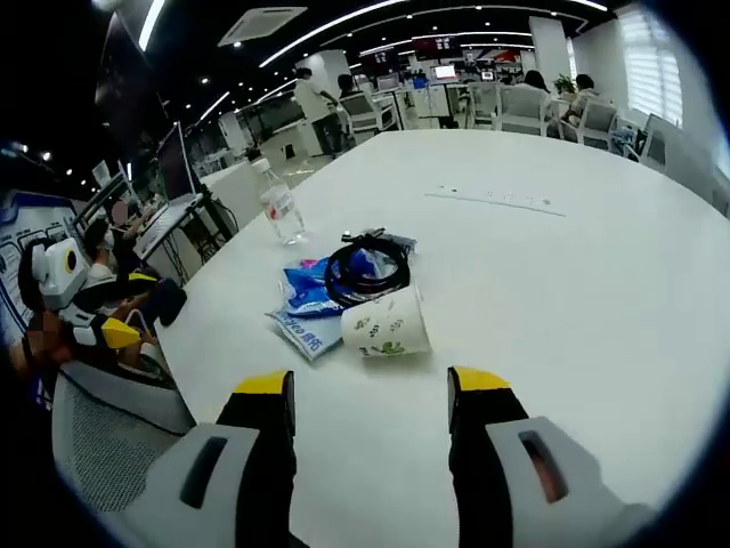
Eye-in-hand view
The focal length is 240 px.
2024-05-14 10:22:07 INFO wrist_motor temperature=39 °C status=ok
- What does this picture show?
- A wide-angle view over a gripper's two jaws shows a white table with a paper cup, a coiled black cable, some packets and a clear bottle, with people and desks in an office behind.
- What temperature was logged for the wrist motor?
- 39 °C
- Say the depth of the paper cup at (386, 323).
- ~0.211 meters
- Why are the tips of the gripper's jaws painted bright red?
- The gripper's jaw tips are actually yellow, not red.
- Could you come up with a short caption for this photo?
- A robot gripper reaches toward a small pile of everyday items in a busy office.
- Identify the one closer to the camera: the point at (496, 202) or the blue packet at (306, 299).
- the blue packet
